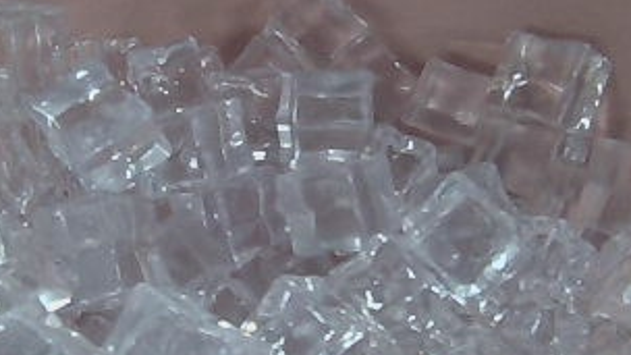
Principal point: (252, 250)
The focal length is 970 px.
Operator: Give me the signed offset of the ice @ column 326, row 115 from the camera along each of the axes x right, y down, z forward, in metres.
Robot: (0.020, -0.036, 0.253)
